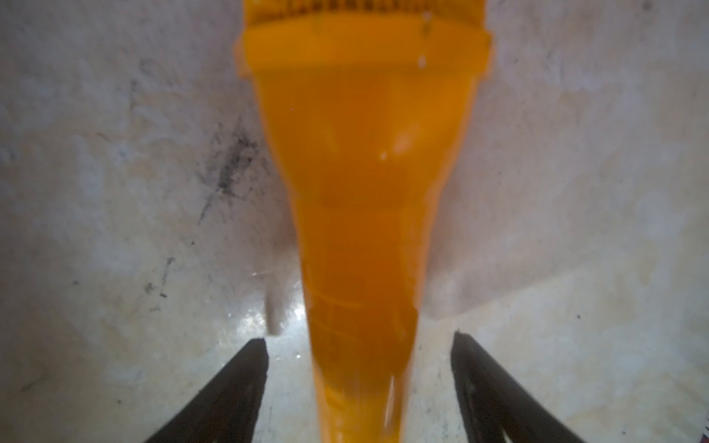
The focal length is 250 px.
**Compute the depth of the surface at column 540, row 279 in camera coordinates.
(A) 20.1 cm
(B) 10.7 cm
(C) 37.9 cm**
B

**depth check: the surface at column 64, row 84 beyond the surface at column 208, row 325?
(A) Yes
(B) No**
B

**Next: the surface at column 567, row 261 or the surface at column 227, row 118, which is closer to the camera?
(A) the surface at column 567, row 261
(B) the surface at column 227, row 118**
B

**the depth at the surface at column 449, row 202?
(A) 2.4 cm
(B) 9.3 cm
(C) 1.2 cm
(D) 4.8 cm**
B

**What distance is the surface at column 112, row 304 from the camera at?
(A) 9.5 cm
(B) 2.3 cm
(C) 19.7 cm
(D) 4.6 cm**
A

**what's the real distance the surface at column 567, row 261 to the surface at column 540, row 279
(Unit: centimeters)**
1.3 cm

